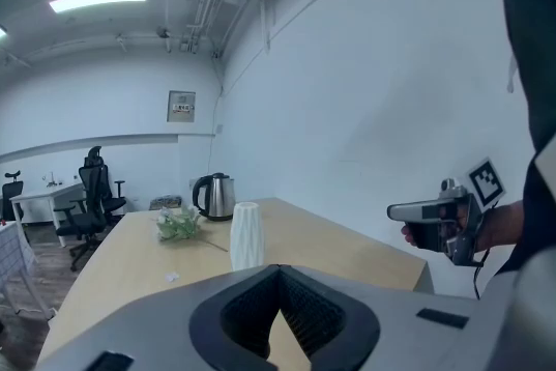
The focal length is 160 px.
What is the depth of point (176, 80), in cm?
202.1
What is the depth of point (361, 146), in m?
0.585
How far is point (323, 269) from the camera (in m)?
0.399
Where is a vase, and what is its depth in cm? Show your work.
Pixel: (246, 235)
Edge pixels: (230, 236), (263, 236)
Apparent size = 263 − 230 = 33 px
Real size ≈ 6.2 cm
Depth = focal length × real size ÷ apparent size = 160 × 6.2 ÷ 33 = 30.1 cm
